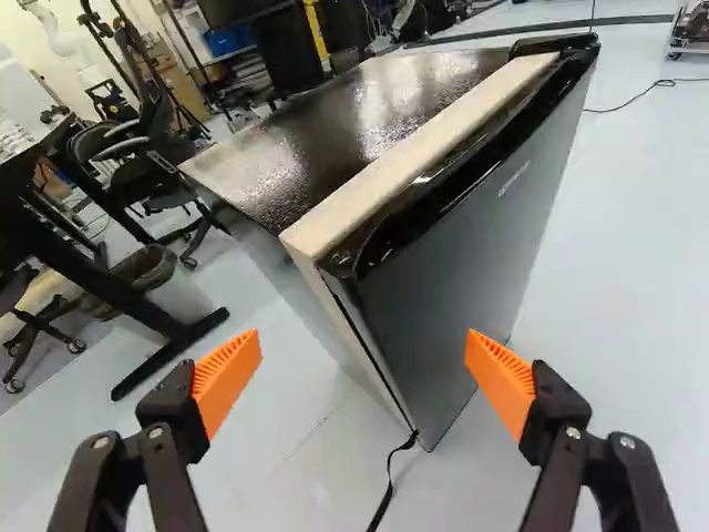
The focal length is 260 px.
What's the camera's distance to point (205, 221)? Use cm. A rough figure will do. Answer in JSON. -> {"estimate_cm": 172}
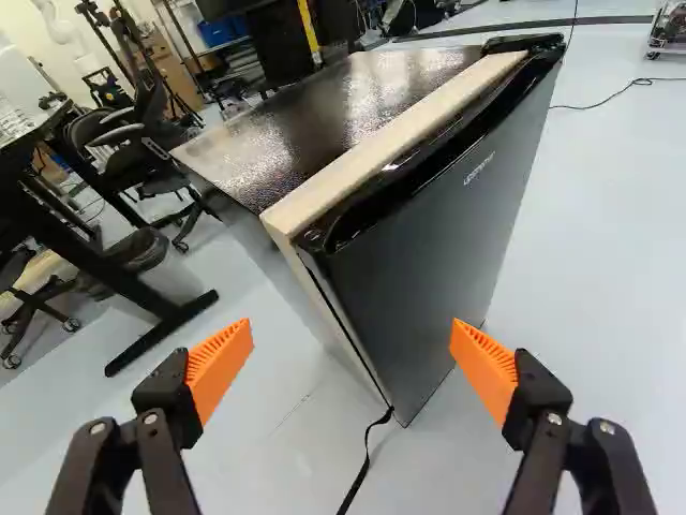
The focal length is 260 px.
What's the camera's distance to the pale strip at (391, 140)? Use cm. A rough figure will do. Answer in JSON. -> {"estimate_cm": 27}
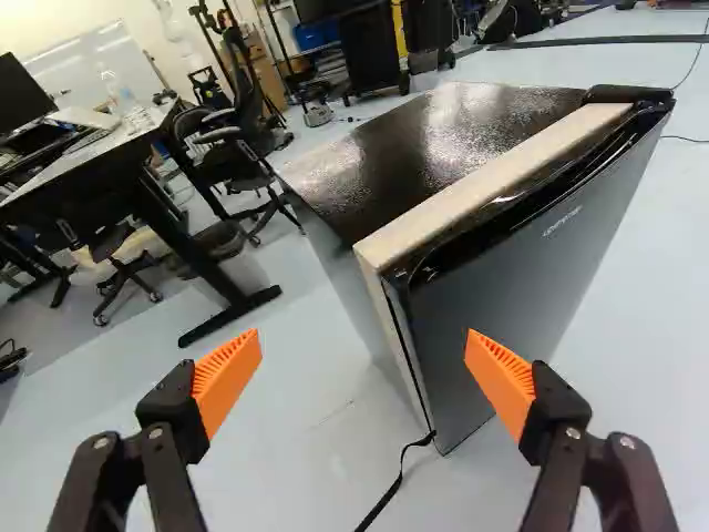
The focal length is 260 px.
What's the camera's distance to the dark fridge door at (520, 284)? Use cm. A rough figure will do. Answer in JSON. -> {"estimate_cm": 36}
